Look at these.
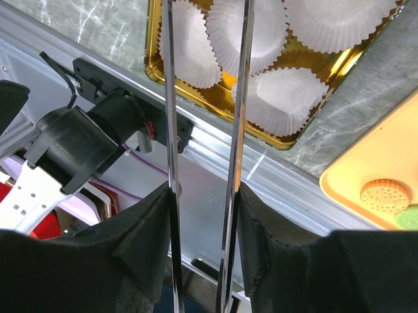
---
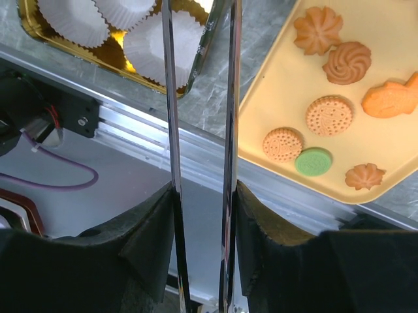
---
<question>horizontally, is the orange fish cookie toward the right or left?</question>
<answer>right</answer>
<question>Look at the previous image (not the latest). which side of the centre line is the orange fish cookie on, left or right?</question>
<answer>right</answer>
